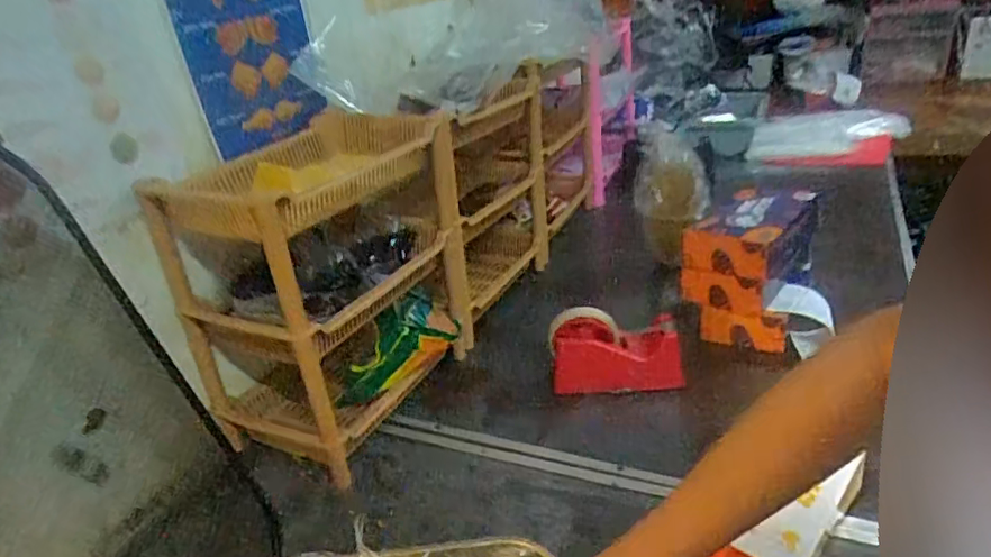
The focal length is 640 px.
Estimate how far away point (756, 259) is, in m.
0.81
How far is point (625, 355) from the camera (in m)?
0.77
